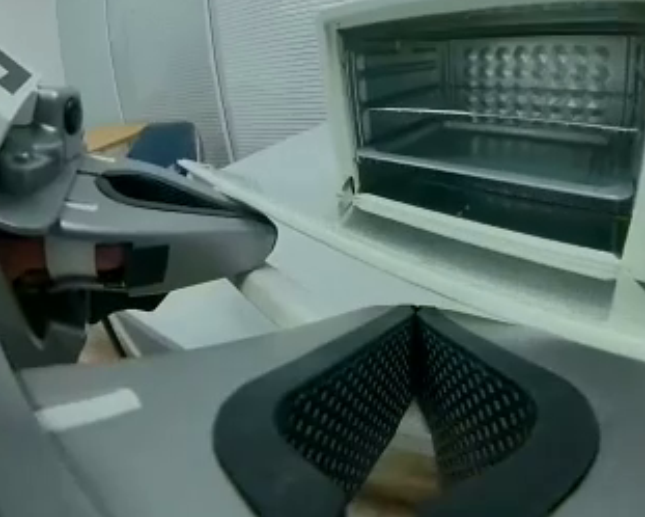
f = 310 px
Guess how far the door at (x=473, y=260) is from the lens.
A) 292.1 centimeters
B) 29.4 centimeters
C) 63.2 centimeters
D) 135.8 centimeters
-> B
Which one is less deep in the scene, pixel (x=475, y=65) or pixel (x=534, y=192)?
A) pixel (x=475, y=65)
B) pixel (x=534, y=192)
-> B
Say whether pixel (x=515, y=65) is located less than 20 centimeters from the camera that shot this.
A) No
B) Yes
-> A
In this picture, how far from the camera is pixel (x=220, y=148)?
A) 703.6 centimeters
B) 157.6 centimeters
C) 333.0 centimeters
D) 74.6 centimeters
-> B
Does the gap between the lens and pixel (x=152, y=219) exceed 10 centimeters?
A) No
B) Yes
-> B
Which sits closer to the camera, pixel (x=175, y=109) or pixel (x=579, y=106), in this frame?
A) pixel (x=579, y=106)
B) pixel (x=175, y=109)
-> A
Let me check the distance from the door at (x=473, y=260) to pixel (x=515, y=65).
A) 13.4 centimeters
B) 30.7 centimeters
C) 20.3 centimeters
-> B
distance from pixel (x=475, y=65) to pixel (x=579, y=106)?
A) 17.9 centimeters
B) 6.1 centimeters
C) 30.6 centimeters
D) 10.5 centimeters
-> A
